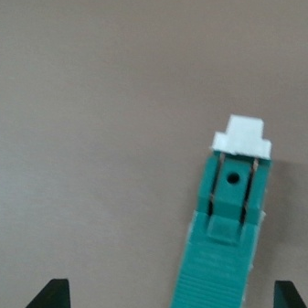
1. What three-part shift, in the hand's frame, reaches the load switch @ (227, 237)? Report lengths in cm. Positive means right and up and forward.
(3.2, 1.3, 6.2)
